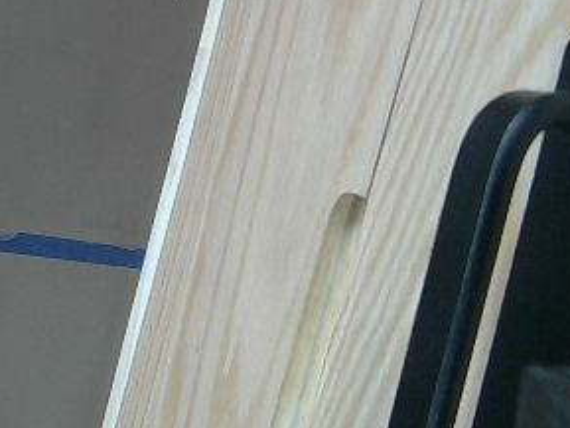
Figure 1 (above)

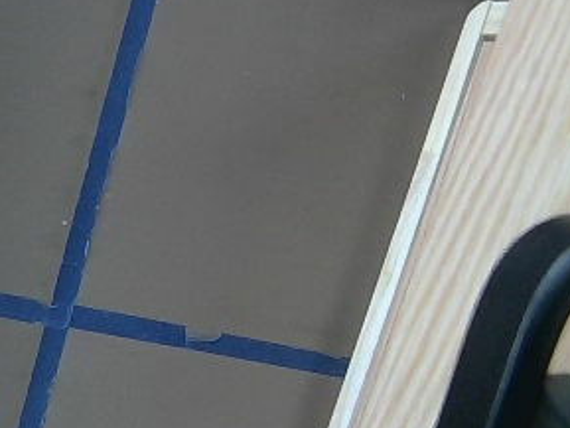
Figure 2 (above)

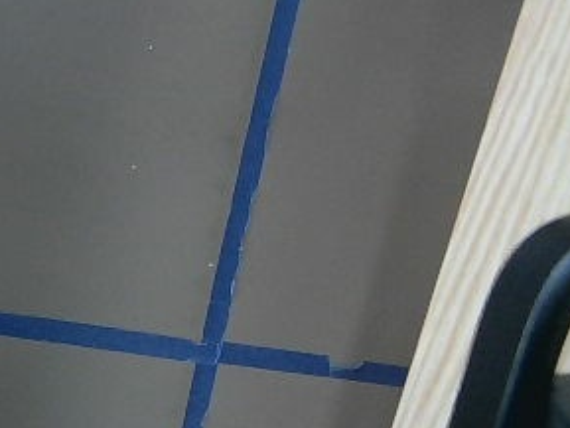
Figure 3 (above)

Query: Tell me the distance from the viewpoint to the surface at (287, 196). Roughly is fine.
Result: Roughly 384 mm.
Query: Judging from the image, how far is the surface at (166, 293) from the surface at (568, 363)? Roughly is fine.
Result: Roughly 217 mm.
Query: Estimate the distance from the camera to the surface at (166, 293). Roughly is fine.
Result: Roughly 378 mm.
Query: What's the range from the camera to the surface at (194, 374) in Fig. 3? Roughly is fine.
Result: Roughly 389 mm.
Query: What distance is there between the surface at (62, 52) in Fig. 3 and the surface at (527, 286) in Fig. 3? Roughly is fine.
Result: Roughly 251 mm.
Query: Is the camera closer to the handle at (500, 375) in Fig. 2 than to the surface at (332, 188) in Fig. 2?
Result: Yes.
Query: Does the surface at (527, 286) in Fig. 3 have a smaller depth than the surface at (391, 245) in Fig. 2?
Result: Yes.
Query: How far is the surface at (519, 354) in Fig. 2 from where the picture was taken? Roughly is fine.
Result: Roughly 139 mm.
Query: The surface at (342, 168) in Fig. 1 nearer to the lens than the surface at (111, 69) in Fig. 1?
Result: Yes.
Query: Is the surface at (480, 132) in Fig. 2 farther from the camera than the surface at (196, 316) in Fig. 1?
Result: No.
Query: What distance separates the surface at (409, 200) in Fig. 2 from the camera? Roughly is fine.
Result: Roughly 402 mm.
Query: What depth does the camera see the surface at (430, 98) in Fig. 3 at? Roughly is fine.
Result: Roughly 393 mm.
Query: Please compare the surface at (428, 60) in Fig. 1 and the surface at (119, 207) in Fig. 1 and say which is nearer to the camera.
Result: The surface at (428, 60) in Fig. 1.
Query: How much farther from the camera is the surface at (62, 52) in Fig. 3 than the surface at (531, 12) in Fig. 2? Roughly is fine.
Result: 98 mm.
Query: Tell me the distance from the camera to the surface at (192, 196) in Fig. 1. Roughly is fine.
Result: Roughly 391 mm.
